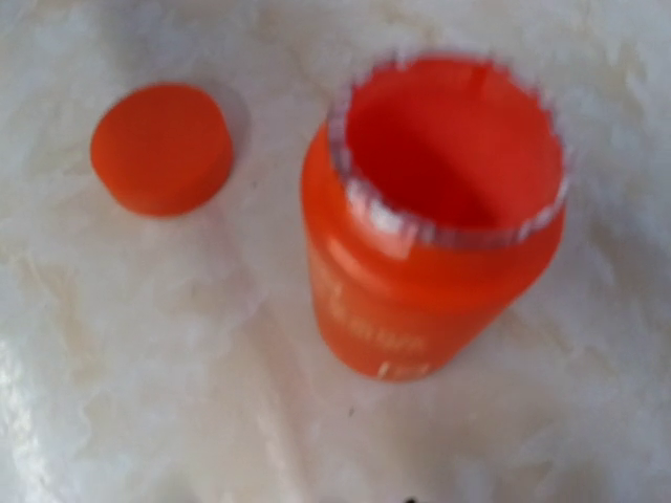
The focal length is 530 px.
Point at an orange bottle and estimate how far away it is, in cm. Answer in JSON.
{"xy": [425, 275], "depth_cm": 8.7}
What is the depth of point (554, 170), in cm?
8.3
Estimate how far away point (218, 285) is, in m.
0.183
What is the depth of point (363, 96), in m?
0.091
